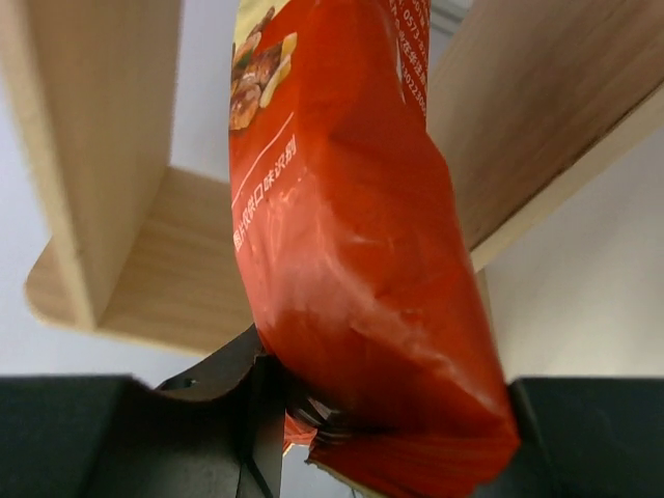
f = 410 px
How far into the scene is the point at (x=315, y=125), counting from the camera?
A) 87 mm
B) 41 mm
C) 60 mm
A
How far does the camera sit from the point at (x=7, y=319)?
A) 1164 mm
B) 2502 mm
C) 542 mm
C
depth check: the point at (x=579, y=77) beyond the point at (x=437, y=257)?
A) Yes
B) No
A
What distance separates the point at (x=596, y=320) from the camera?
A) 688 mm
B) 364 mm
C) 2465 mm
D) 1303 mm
B
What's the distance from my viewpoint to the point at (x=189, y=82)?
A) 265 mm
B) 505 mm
B
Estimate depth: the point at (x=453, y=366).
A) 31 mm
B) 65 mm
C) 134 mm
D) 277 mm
B
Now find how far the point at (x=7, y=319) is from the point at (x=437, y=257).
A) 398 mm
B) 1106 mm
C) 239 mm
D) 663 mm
D
